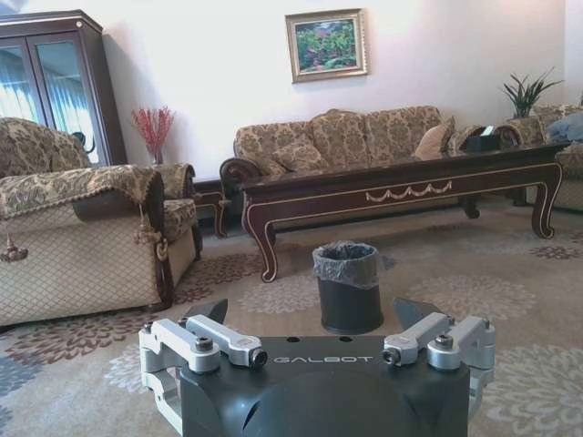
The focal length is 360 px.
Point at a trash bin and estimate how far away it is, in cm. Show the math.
Position in the image: (344, 264)
Opposite edges: (319, 290), (378, 285)
Span in pixels = √((378 − 319)² + (290 − 285)²) = 59 px
Actual span ≈ 20.0 cm
Depth = focal length × actual span / span in pixels = 360 × 20.0 / 59 = 122.0 cm
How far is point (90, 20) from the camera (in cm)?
316.4
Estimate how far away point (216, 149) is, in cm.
371.7
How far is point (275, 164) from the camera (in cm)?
312.8
